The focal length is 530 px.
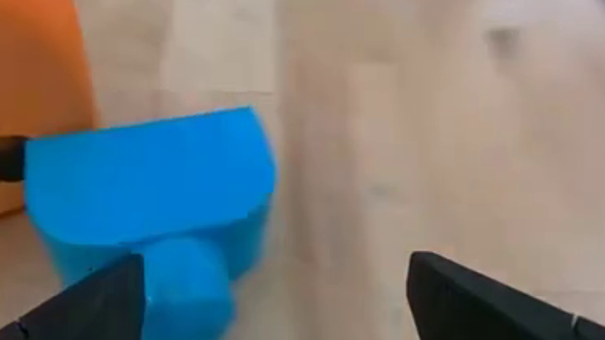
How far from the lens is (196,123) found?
0.145 meters

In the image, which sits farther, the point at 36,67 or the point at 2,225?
the point at 2,225

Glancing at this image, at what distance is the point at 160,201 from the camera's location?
5.01 inches

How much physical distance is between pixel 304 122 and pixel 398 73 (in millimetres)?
53

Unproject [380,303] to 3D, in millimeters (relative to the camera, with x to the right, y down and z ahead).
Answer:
(22, 39, 158)

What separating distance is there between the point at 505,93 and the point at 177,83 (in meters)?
0.136

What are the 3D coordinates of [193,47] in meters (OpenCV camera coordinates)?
(-0.048, -0.053, 0.223)

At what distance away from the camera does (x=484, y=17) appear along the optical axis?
0.887 feet

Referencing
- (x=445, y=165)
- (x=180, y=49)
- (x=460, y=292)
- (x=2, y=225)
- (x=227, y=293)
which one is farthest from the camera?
(x=180, y=49)

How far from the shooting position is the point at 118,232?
120 mm

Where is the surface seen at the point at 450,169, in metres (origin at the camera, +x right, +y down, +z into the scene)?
(0.052, 0.000, 0.198)

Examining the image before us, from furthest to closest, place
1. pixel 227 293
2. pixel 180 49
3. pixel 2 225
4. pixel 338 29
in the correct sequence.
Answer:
pixel 338 29 → pixel 180 49 → pixel 2 225 → pixel 227 293

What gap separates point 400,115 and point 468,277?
12.5 centimetres

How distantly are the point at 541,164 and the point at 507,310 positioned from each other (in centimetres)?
14.0

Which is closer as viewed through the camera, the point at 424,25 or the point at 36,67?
the point at 36,67

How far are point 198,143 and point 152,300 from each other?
45mm

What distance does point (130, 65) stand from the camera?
8.28 inches

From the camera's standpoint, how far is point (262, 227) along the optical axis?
143 mm

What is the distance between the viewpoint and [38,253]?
0.148m

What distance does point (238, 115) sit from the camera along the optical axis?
0.148 m

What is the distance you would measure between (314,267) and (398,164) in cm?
5.6

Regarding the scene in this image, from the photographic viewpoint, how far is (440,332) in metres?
0.097

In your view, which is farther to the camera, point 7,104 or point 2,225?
point 2,225
